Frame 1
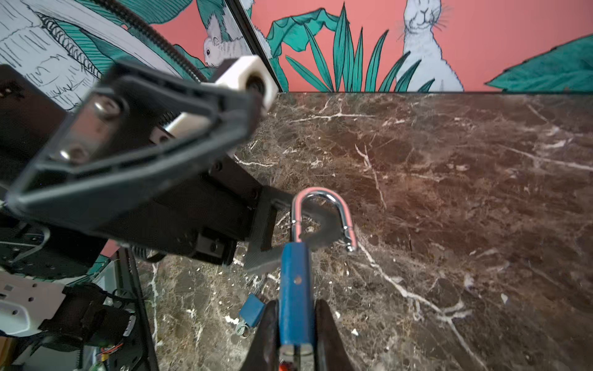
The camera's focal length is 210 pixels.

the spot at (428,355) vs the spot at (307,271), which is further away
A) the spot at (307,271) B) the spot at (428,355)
B
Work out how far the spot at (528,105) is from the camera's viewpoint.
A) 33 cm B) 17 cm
A
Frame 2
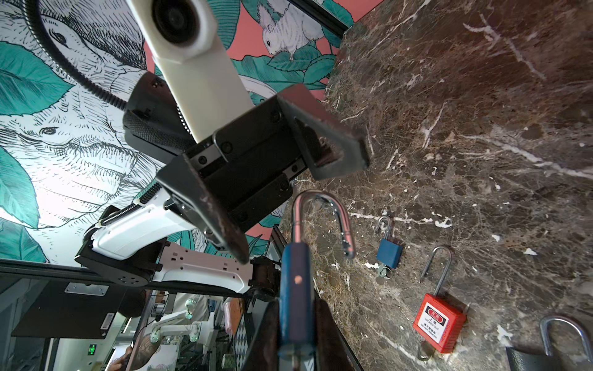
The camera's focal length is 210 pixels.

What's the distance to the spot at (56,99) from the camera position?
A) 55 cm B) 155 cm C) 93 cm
A
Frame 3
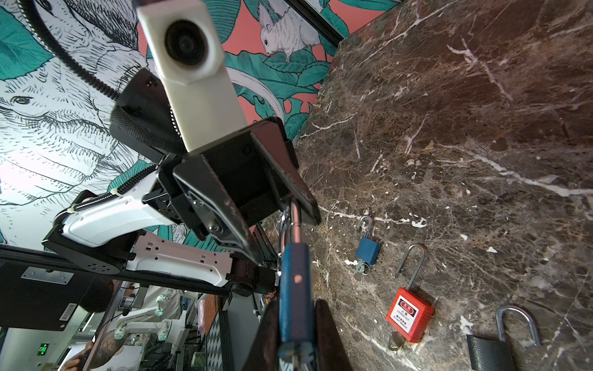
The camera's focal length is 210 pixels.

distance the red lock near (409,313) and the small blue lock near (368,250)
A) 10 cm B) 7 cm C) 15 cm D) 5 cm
A
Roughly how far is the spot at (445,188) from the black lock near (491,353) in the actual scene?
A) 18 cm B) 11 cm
A
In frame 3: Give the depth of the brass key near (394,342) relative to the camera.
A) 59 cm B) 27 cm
B
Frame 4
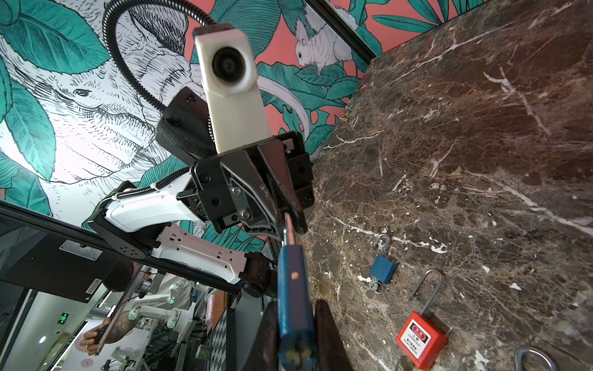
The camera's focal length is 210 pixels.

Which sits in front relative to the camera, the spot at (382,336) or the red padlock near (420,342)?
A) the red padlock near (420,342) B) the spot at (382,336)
A
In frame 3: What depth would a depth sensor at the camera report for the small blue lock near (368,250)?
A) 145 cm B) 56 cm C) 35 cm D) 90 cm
C
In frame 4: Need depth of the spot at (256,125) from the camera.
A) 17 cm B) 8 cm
A
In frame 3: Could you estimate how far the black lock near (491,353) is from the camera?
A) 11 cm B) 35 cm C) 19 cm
C
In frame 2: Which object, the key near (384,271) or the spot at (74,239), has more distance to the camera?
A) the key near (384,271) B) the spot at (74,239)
B
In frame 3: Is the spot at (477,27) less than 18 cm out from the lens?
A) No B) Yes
A
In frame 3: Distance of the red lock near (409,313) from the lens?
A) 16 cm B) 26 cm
B
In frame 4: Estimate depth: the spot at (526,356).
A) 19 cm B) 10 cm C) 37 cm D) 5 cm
A
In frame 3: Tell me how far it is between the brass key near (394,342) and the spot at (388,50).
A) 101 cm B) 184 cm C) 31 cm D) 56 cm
D
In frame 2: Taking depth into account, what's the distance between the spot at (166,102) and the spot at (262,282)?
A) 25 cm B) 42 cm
B
